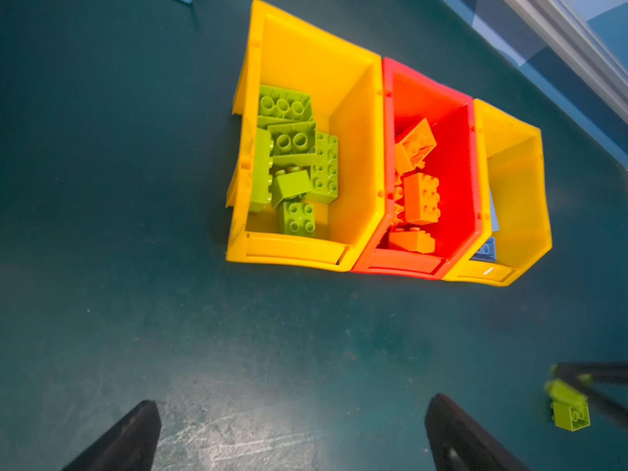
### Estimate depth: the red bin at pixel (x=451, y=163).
roughly 0.302 m

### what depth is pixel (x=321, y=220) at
roughly 0.283 m

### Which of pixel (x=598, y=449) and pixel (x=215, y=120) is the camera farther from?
pixel (x=598, y=449)

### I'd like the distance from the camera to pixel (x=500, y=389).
roughly 0.370 m

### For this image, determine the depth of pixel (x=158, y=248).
roughly 0.214 m

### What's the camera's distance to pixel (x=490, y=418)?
roughly 0.353 m

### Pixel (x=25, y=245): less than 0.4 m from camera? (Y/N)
Y

